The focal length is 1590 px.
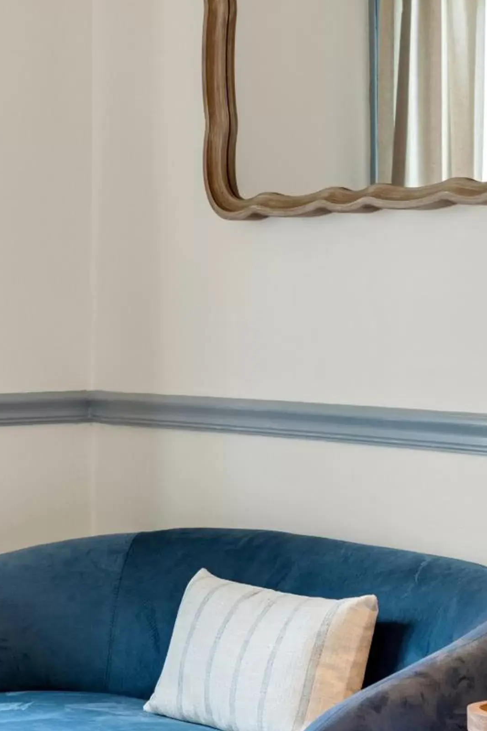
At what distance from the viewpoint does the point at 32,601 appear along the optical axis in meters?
3.53

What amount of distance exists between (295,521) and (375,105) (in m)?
0.93

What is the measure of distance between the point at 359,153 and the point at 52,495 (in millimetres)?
1359

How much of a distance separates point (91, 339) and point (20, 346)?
0.20 metres

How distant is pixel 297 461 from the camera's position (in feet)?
11.4

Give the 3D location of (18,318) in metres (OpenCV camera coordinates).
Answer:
(-0.56, -0.12, 4.03)

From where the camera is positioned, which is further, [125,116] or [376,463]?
[125,116]

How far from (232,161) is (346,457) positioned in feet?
2.45

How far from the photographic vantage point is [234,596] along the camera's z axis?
3.10m

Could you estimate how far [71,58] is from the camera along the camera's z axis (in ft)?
13.4

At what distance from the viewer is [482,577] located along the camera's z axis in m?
2.80

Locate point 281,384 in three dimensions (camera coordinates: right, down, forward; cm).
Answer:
(8, 4, 350)

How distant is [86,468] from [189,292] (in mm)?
628

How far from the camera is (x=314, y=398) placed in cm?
341

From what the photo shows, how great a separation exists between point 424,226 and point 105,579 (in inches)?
42.6

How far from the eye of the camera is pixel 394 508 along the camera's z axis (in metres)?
3.22

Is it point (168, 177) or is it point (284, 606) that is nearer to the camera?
point (284, 606)

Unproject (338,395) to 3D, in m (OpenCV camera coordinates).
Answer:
(0.20, 0.06, 3.35)

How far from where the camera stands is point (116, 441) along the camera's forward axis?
13.3 ft

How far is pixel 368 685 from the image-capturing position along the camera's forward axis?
290 cm

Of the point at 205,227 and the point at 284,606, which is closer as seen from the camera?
the point at 284,606
